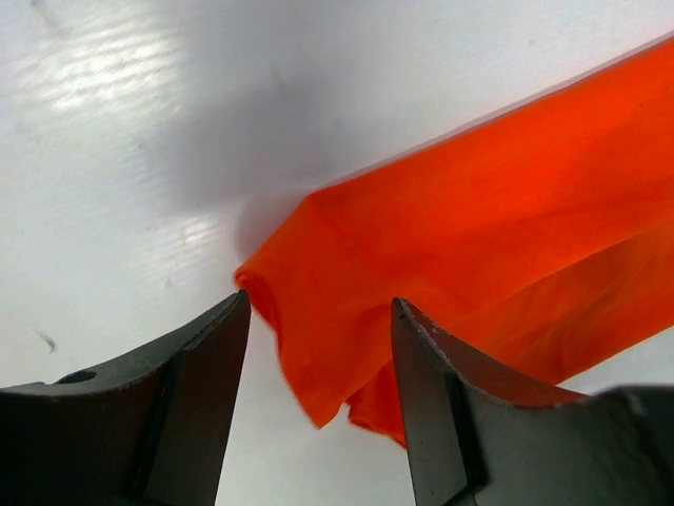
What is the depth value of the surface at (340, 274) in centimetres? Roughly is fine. 21cm
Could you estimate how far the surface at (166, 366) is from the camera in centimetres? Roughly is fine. 8cm
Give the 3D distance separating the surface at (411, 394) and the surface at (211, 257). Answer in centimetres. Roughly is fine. 13cm
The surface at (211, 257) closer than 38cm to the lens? Yes
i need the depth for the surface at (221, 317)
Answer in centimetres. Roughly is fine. 12cm
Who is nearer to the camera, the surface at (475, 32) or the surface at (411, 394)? The surface at (411, 394)
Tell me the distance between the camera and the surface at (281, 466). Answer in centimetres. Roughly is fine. 28cm
